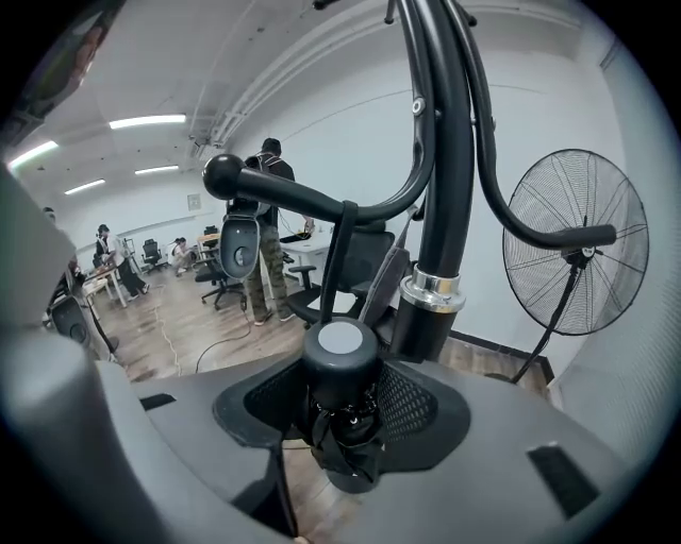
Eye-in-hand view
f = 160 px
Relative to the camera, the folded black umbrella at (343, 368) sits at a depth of 7 cm.
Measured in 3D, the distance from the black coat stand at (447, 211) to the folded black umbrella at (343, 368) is 11 cm.
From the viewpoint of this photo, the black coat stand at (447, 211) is 9 cm away.
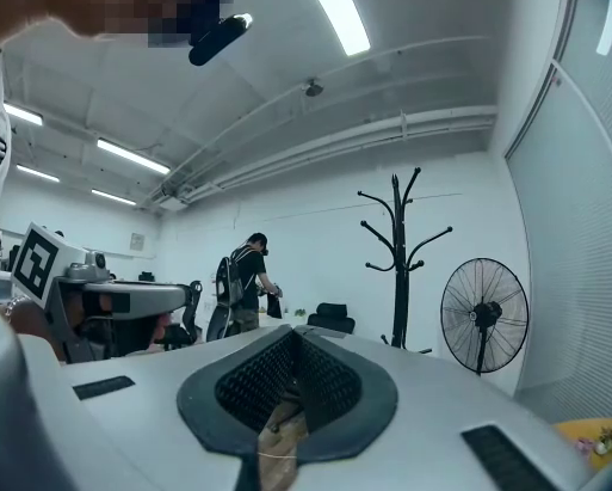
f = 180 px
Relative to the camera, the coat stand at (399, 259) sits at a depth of 64 cm.
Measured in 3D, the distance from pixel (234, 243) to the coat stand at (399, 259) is 285 cm.
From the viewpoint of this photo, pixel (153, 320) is 15 cm away.
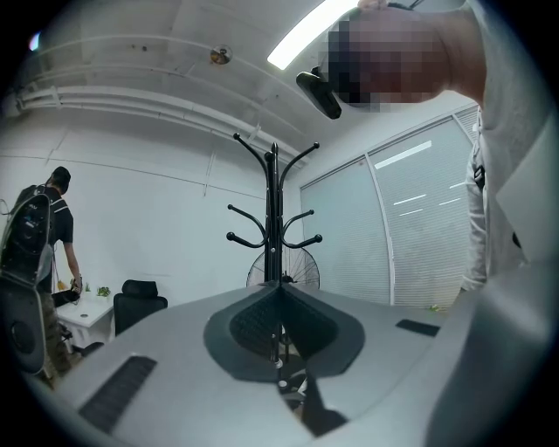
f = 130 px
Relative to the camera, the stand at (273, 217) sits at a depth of 38 cm.
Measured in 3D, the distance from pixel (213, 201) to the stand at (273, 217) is 139 cm.
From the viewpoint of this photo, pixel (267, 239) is 37 cm away.
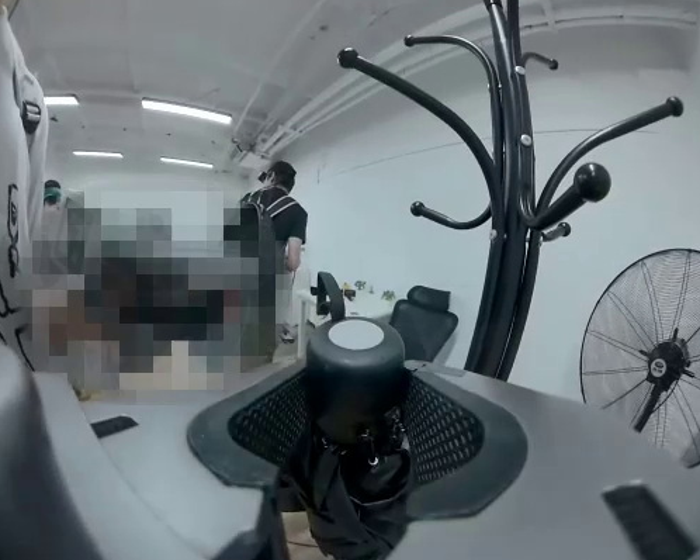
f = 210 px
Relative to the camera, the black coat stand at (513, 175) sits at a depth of 16 cm.
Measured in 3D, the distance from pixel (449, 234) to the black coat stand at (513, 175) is 144 cm.
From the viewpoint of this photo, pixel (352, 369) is 8 cm away.
